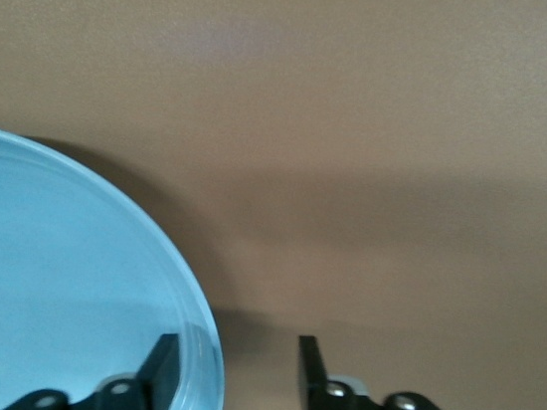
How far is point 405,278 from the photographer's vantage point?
17.0 centimetres

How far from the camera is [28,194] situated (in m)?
0.153

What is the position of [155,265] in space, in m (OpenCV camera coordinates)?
(-0.049, 0.025, 0.160)

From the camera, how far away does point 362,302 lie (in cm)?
17.3

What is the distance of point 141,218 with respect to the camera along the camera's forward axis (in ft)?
0.441

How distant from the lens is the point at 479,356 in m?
0.180

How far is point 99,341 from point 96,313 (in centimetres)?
1.4

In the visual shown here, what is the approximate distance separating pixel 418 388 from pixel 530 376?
0.176ft

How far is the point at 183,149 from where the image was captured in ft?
0.513

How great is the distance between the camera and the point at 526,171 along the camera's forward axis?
0.526 feet

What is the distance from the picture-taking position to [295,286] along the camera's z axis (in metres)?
0.170

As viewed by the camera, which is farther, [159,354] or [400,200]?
[400,200]

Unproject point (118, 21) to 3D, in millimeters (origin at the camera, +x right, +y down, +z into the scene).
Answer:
(-59, -69, 145)

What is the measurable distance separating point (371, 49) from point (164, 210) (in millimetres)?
105

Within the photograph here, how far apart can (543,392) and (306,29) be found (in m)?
0.200

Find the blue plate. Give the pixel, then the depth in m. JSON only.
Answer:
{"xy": [46, 295], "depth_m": 0.165}

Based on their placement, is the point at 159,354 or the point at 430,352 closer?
the point at 159,354
